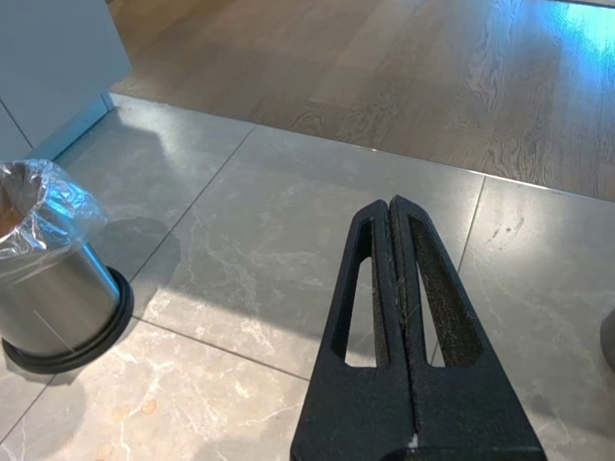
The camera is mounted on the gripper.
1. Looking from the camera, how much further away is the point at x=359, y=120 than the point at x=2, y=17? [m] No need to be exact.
0.25 meters.
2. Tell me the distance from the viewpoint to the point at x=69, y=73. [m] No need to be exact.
1.10 meters.
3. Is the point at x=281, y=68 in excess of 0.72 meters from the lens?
Yes.
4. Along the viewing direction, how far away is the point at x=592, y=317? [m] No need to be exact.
0.79 meters.
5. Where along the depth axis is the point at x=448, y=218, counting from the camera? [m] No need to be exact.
0.96 meters.
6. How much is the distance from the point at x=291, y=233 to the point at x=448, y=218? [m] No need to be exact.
0.32 meters.
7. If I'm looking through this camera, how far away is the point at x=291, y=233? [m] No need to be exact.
0.98 meters.
